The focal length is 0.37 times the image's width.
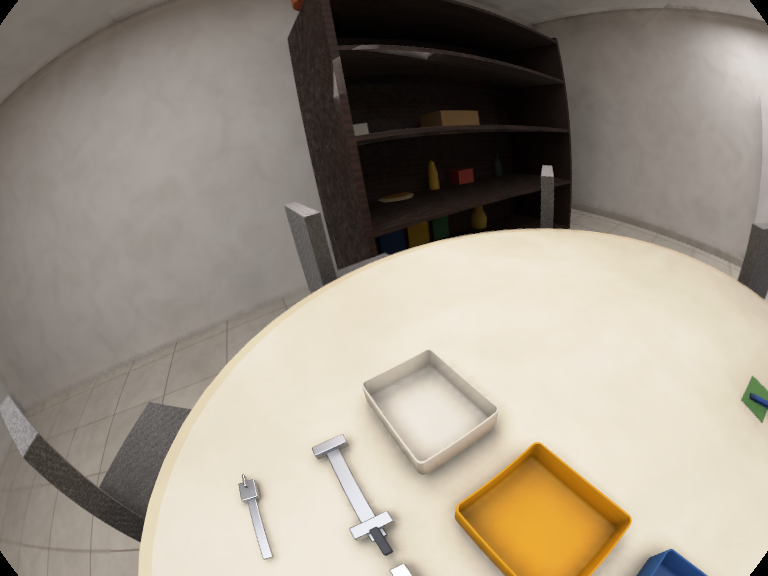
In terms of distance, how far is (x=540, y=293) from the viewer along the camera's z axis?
2.107ft

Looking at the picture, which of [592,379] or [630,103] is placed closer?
[592,379]

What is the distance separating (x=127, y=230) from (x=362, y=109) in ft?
7.685

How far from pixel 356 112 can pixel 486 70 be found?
1249 millimetres

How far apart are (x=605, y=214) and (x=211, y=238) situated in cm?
500.7

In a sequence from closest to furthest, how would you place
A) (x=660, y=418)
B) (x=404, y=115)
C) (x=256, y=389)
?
(x=660, y=418)
(x=256, y=389)
(x=404, y=115)

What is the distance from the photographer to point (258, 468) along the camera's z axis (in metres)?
0.352

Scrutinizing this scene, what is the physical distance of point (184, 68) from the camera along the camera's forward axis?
138.2 cm

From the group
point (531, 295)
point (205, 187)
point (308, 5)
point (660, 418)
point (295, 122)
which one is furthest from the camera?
point (295, 122)

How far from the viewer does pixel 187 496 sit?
29.1cm

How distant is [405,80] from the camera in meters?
2.132

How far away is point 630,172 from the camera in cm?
262.8

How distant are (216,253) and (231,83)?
149.6 cm

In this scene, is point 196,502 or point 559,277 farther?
point 559,277

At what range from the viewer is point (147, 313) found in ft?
6.429

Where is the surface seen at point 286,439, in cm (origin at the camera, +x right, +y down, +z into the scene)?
(-16.3, 25.3, 40.3)

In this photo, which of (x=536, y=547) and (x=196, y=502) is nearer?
(x=536, y=547)

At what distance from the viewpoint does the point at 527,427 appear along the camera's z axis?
0.349m

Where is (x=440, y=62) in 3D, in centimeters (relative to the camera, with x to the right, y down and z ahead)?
(42.9, -171.2, 161.9)

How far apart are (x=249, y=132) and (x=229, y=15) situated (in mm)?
1227

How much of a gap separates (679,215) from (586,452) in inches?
168.06

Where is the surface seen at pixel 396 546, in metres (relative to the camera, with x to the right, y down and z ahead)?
(0.015, 0.311, 0.236)

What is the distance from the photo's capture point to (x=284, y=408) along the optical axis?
0.465 metres
